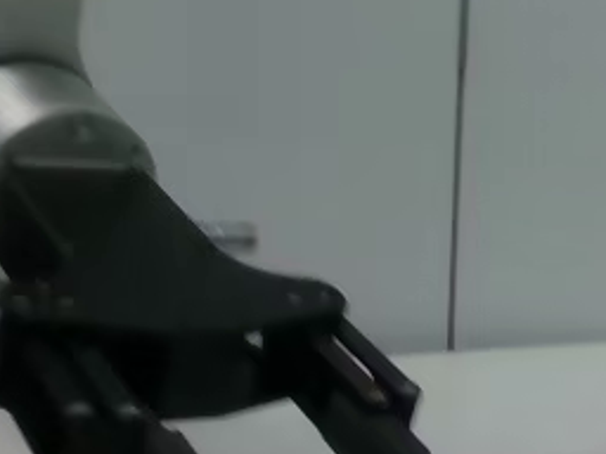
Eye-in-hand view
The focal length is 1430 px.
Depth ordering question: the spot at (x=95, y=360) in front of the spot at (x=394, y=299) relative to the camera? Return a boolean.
True

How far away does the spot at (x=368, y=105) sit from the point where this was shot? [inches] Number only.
32.5

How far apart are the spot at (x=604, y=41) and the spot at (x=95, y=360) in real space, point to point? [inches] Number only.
20.0

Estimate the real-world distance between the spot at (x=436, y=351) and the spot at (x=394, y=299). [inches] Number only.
1.7

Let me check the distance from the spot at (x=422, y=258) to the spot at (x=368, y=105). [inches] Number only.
3.9

